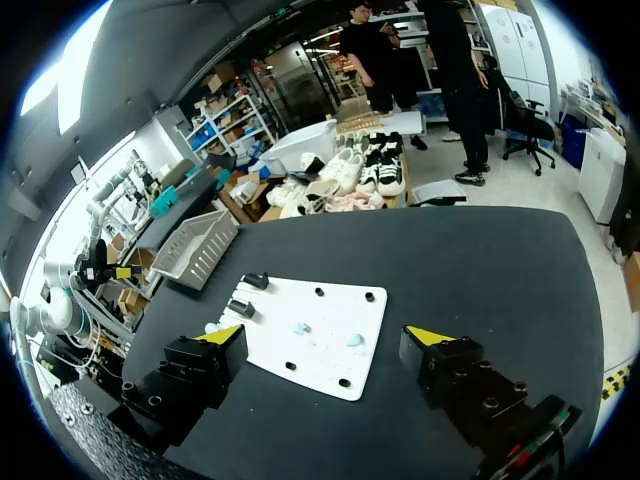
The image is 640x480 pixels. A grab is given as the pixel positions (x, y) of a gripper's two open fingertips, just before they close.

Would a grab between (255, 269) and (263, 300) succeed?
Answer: Yes

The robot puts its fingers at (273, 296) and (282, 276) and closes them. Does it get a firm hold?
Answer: No

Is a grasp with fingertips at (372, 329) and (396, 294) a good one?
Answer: No

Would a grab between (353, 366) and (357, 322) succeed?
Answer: Yes

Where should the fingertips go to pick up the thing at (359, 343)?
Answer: [[345, 355], [370, 333]]

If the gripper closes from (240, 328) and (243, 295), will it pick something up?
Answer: Yes

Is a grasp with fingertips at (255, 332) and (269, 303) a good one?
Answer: No

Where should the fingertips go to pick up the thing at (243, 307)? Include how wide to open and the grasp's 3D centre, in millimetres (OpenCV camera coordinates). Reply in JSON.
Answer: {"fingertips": [[238, 325], [251, 297]], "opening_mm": 58, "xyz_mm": [-143, 109, 350]}

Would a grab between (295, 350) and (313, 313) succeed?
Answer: Yes

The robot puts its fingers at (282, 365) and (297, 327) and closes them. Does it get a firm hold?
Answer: No

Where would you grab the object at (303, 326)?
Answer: [[294, 334], [316, 331]]

